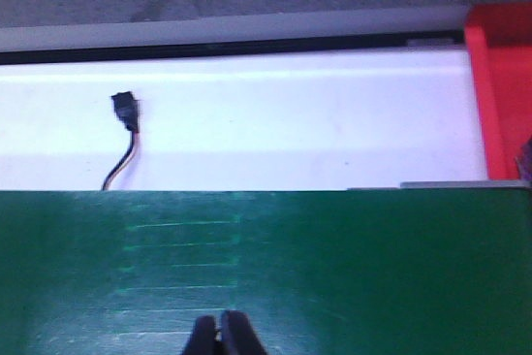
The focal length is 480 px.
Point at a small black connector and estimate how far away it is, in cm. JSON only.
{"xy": [126, 106], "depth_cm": 44.2}
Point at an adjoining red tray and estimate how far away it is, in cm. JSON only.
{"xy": [498, 29], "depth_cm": 39.4}
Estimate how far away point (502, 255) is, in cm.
28.0
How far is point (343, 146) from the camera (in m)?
0.402
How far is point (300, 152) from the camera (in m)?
0.407
